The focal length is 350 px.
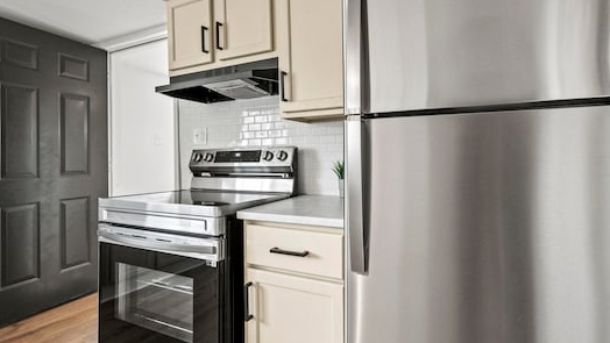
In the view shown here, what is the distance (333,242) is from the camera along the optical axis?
127cm

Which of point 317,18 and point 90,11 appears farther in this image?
point 90,11

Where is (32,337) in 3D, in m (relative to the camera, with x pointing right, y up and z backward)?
(-1.75, -1.07, -2.27)

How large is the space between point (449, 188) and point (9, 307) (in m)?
3.00

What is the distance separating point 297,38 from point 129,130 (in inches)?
84.1

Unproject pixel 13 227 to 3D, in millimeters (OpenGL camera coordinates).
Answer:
(-2035, -392, -2482)

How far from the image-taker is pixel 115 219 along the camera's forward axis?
169 centimetres

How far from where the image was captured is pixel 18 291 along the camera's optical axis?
8.18 feet

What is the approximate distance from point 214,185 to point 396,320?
1590 millimetres

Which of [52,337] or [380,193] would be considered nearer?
[380,193]

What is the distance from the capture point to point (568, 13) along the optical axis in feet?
2.62

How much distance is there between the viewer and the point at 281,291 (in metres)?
1.38

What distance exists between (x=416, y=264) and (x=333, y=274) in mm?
404

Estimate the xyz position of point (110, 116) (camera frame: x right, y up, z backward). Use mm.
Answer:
(-1731, 484, -3156)

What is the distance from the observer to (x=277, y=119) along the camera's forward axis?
2167 millimetres

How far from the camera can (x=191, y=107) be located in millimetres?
2511

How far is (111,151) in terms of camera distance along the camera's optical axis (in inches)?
125

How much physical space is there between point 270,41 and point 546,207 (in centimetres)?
140

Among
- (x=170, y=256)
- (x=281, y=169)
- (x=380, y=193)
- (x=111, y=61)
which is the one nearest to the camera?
(x=380, y=193)

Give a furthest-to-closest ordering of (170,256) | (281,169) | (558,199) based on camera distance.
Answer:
(281,169) > (170,256) > (558,199)

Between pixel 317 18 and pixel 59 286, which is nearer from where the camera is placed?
pixel 317 18

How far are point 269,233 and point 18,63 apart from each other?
7.86 feet

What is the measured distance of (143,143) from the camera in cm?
312
